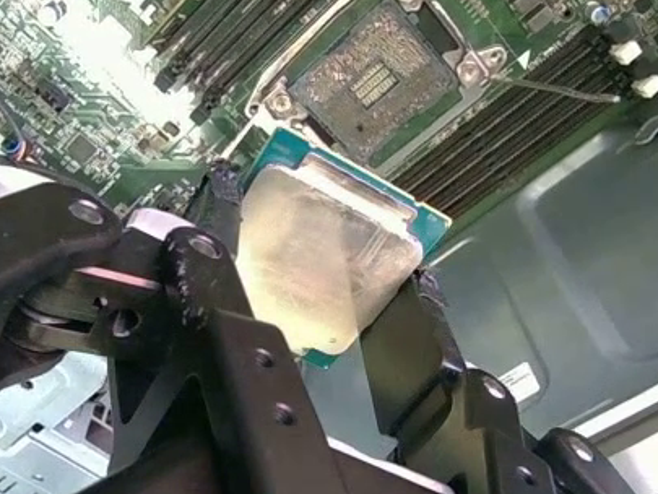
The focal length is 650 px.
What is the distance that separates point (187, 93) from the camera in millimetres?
279

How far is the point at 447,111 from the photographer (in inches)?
12.04

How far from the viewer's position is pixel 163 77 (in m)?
0.274

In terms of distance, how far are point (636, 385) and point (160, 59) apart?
224mm

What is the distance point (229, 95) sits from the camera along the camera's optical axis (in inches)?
11.70

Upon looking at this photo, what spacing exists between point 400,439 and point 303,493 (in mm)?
63

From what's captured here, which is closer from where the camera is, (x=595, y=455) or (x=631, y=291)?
(x=595, y=455)

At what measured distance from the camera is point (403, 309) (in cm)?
14.7

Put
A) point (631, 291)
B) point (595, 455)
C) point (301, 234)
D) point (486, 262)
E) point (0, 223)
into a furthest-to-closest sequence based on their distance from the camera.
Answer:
1. point (486, 262)
2. point (631, 291)
3. point (301, 234)
4. point (595, 455)
5. point (0, 223)

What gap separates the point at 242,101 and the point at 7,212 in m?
0.218

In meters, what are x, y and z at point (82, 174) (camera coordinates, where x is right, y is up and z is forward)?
(-0.122, 0.036, 0.313)

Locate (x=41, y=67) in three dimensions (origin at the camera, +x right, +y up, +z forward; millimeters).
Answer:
(-129, 81, 285)

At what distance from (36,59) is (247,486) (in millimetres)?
272

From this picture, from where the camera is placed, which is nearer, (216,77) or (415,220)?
(415,220)

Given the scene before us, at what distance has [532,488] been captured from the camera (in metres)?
0.091

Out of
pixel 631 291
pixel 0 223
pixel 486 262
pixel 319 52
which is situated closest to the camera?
pixel 0 223

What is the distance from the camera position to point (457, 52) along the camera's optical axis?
11.51 inches

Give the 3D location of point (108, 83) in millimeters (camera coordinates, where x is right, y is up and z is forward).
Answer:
(-101, 74, 291)

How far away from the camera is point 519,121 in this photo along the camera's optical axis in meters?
0.311

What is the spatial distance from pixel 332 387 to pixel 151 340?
235 millimetres

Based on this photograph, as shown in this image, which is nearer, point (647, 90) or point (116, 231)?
point (116, 231)

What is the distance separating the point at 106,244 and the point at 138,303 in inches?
0.42

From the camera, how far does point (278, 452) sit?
0.229 feet
